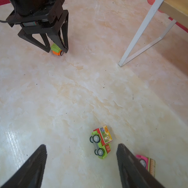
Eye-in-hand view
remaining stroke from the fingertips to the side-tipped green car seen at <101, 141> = 7.5 cm
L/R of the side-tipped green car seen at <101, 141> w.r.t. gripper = Right
